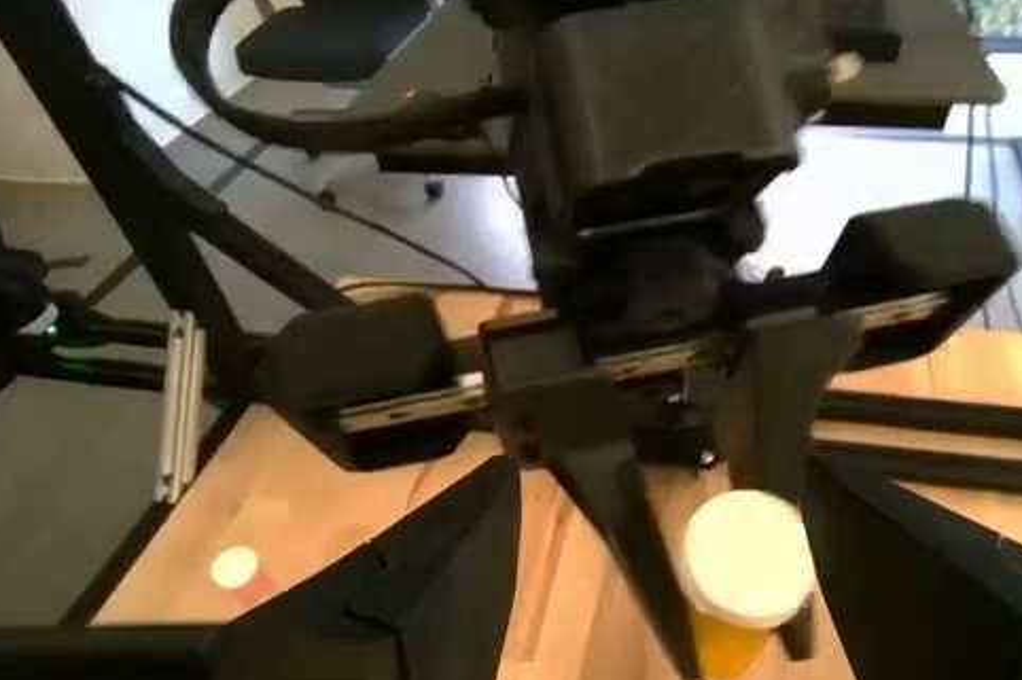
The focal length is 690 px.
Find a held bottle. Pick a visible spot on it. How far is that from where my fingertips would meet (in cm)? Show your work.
Where the fingertips would meet: at (673, 479), depth ≈ 10.9 cm
Held bottle: at (743, 585), depth ≈ 13.1 cm
Ahead = object depth − fingertip depth = 13.1 − 10.9 = 2.2 cm
Right of the fingertips ≈ 1.5 cm
Down from the fingertips ≈ 2.4 cm
Straight-line distance = √(ahead² + right² + down²) = √(2.2² + 1.5² + 2.4²) = 3.6 cm
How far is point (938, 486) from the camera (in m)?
0.518
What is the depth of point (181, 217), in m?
0.471
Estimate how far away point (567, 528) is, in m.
0.510
